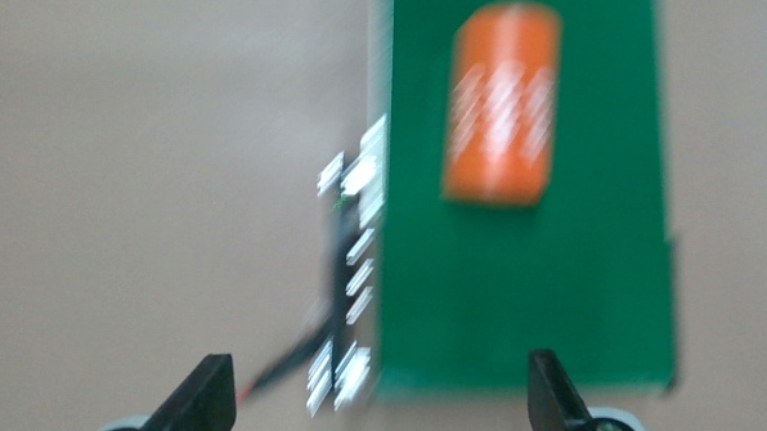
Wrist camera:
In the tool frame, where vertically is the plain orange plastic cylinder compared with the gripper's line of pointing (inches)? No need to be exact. up: 4
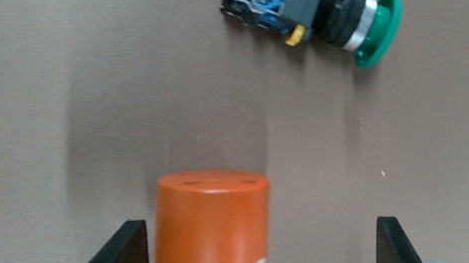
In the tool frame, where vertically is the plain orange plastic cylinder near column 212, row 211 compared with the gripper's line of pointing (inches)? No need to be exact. up: 1
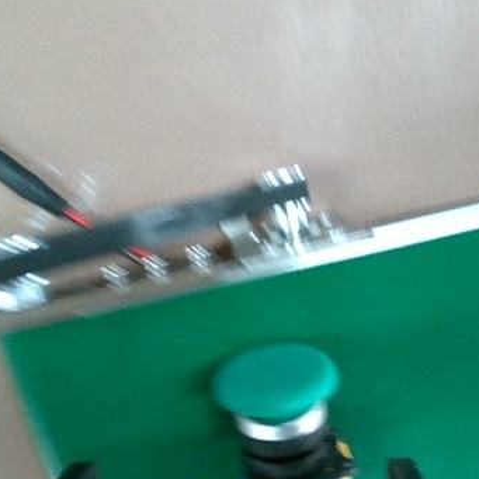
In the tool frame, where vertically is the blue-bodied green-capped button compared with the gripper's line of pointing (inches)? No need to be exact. up: 1
